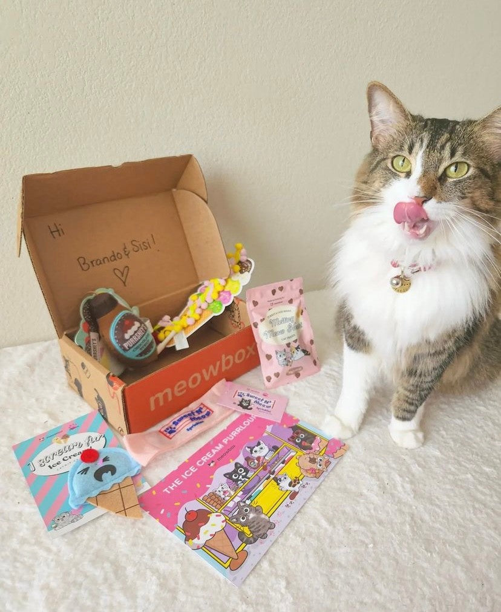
How big is the pink info card along its longest side?
That's around 7.6 centimetres.
How wide should I open the fingers to get around the pink treat pouch?
7.0 centimetres
Out of the blue plush ice cream scoop and the pink treat pouch, which is closer in?
Closer: the blue plush ice cream scoop
Before the grasp: does the cat toy at (207, 300) fit within a 7 centimetres grip aperture? Yes or no?
Yes
